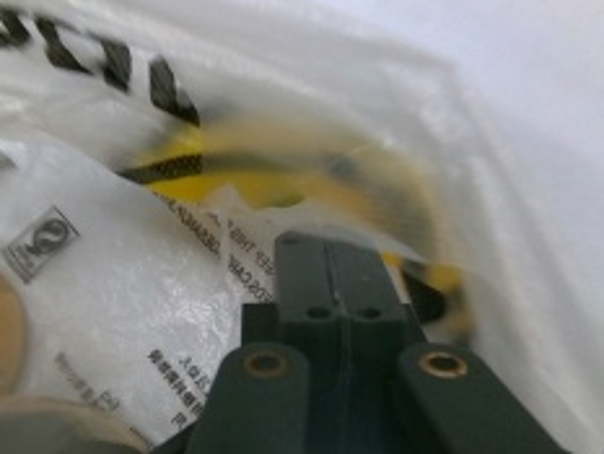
(1) From the camera, how far is the spot at 16,227?
(A) 7in
(B) 5in
Solution: (A) 7in
(2) Work out how far the spot at 543,276 is from the camera's viewpoint.
(A) 23in
(B) 6in
(C) 12in
Solution: (B) 6in
(3) From the camera, how far is the spot at 558,276?
(A) 6in
(B) 13in
Solution: (A) 6in
(4) Give an estimate of the distance between the spot at 550,255 and the spot at 107,185.
(A) 8in
(B) 5in
Solution: (B) 5in
(5) From the spot at 16,227, how far is the spot at 558,131?
(A) 4in
(B) 2in
(C) 12in
(D) 7in
Solution: (D) 7in
(6) Judging from the image, how far is the spot at 558,276 from the spot at 115,351? Give it in inches. Roughly is fine.
Solution: 5in
